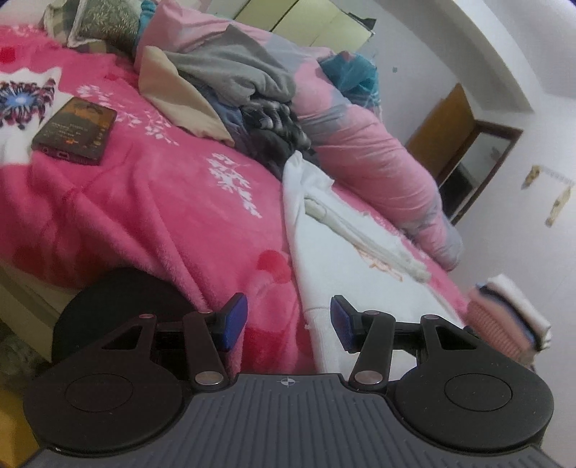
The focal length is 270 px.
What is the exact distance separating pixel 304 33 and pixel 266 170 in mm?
1925

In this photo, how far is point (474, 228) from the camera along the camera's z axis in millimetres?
1884

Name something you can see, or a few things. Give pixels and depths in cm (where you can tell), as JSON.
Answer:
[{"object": "white garment", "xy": [346, 259]}, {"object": "pink duvet", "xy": [364, 151], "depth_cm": 82.2}, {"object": "phone", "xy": [76, 130], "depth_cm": 18.4}]

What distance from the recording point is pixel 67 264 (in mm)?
136

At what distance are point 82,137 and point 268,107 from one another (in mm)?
414

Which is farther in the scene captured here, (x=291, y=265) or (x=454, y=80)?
(x=454, y=80)

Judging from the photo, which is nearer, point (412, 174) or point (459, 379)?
point (459, 379)

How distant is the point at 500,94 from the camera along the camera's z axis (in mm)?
2099

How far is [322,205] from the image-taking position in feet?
1.636

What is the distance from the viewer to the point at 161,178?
0.214 m

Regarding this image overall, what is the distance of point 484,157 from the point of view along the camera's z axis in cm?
248.6

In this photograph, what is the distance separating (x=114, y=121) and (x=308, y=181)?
0.396 m

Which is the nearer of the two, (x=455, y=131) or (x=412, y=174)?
(x=412, y=174)

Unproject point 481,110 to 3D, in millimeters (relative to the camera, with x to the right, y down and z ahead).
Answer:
(2254, -1480, 2306)

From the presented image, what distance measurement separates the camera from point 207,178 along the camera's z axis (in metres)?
0.299

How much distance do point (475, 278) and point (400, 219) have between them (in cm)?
118.9

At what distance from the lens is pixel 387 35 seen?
202.6 cm

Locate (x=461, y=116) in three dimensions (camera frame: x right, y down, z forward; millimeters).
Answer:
(1805, -1266, 2206)
